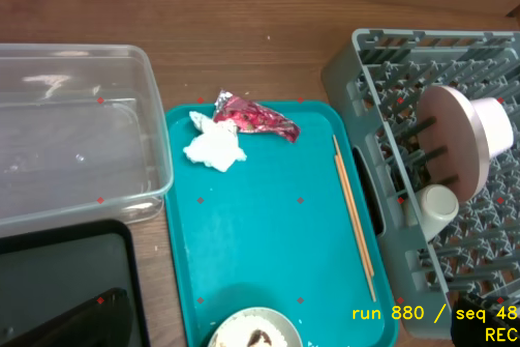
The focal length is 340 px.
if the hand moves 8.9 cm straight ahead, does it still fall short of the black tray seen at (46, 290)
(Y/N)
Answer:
Y
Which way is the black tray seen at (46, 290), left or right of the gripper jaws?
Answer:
From what I can see, left.
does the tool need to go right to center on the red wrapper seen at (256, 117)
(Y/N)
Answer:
N
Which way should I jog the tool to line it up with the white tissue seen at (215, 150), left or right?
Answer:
That's left.
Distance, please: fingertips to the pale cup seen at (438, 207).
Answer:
The gap is 43.3 cm.
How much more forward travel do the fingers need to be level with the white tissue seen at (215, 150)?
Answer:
37.3 cm or so.
